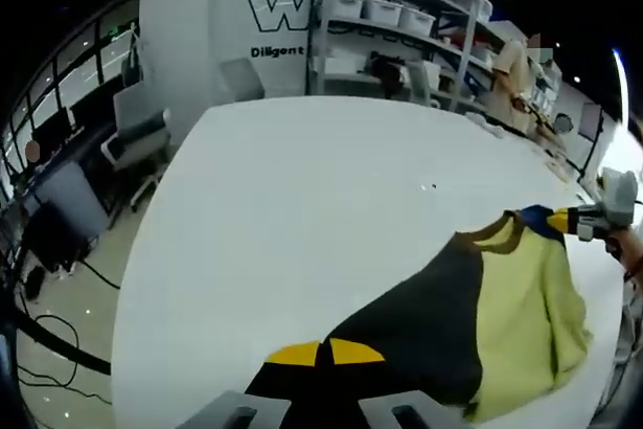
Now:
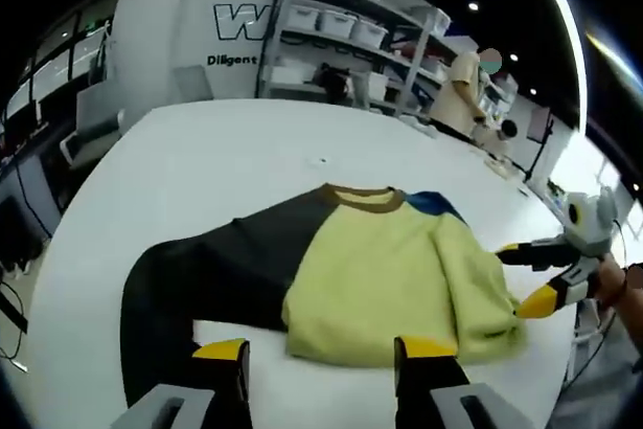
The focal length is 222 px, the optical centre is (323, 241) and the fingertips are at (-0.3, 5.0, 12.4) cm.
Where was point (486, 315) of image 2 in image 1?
[572, 356]
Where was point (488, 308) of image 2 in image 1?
[573, 347]
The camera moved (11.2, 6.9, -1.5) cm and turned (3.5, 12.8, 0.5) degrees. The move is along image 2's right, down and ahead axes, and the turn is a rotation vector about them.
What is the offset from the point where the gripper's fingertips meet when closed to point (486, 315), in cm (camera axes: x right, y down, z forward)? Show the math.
Match in image 1: (572, 356)
Lens distortion: too large to triangulate
Estimated depth ≈ 17.2 cm
Right of the camera ≈ 16.7 cm
Down from the camera ≈ 7.6 cm
From the fingertips = (right, down, depth) - fingertips = (16.7, 7.6, 17.2) - (-0.3, 5.0, 12.4) = (17.0, 2.6, 4.8) cm
Would the fingertips close on that exact spot? no
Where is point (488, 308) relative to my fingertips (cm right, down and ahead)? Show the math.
Match in image 1: (573, 347)
Lens distortion: too large to triangulate
Estimated depth ≈ 17.6 cm
Right of the camera ≈ 17.2 cm
Down from the camera ≈ 7.0 cm
From the fingertips = (right, down, depth) - fingertips = (17.2, 7.0, 17.6) - (-0.3, 5.0, 12.4) = (17.5, 2.0, 5.2) cm
Would the fingertips close on that exact spot? no
